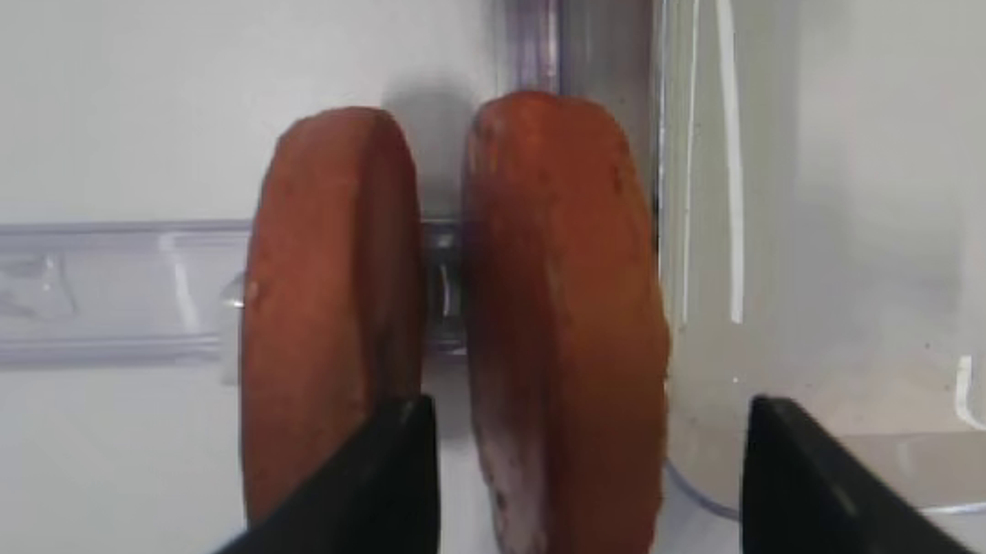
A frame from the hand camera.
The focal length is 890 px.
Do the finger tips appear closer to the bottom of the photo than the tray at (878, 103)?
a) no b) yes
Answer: b) yes
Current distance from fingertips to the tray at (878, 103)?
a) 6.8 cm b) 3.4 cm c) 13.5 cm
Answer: c) 13.5 cm
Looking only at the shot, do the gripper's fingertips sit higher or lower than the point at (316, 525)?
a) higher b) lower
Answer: a) higher
